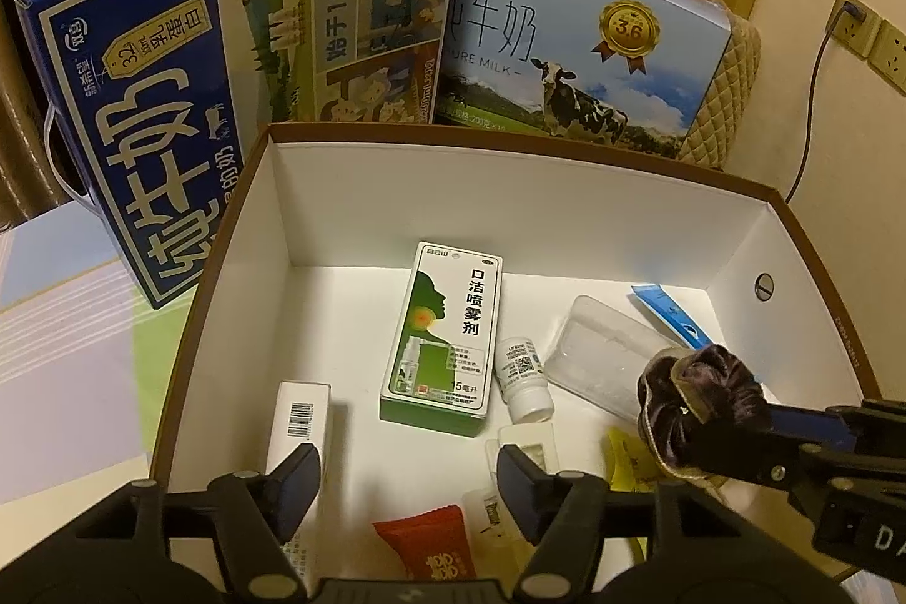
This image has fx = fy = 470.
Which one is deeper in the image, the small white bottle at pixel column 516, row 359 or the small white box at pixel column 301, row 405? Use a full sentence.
In terms of distance to the camera, between the small white box at pixel column 301, row 405 and the small white bottle at pixel column 516, row 359 the larger belongs to the small white bottle.
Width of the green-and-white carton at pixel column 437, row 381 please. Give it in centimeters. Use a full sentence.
Side to side, the width of the green-and-white carton at pixel column 437, row 381 is about 5 centimeters.
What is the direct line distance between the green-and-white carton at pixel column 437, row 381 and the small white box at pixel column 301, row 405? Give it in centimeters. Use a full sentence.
The vector from the green-and-white carton at pixel column 437, row 381 to the small white box at pixel column 301, row 405 has a length of 7 centimeters.
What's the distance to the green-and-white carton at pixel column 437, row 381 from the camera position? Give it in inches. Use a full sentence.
In camera coordinates, the green-and-white carton at pixel column 437, row 381 has a depth of 10 inches.
